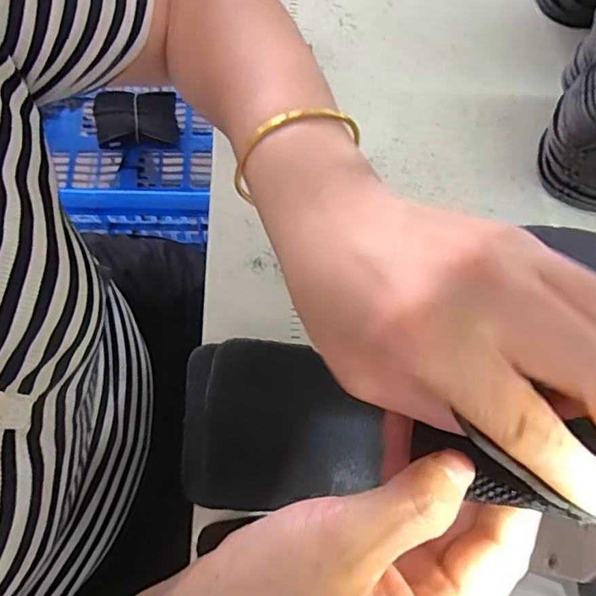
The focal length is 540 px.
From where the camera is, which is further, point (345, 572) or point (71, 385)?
point (71, 385)

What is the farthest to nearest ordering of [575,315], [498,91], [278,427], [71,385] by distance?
1. [498,91]
2. [278,427]
3. [71,385]
4. [575,315]

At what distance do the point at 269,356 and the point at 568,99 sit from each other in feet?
0.856

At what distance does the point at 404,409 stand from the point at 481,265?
0.210 feet

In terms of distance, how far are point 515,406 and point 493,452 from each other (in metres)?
0.022

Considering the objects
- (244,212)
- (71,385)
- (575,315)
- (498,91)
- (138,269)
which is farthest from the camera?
(138,269)

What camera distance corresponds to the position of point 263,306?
0.385 m

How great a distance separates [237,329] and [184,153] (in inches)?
29.05

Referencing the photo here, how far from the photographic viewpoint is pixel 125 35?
10.66 inches

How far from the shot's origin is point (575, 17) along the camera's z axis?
0.468 m

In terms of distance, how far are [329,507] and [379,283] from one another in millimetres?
76

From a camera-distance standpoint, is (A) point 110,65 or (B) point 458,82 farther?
(B) point 458,82

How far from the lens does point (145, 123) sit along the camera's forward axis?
3.154 ft

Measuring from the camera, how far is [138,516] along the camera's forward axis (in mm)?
438

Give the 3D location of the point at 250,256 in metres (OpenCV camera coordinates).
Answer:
(-0.035, -0.031, 0.395)

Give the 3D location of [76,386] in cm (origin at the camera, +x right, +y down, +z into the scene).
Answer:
(-11.1, 4.4, 26.5)

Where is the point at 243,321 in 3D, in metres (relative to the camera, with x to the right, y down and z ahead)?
(-0.039, 0.016, 0.380)

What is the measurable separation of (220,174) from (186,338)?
16.5 centimetres

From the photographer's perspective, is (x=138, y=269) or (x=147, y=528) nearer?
(x=147, y=528)

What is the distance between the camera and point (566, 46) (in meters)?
0.477

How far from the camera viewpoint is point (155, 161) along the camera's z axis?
102.2 cm

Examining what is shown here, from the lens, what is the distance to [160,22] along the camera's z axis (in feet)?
1.000

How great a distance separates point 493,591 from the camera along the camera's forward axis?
18.2 centimetres
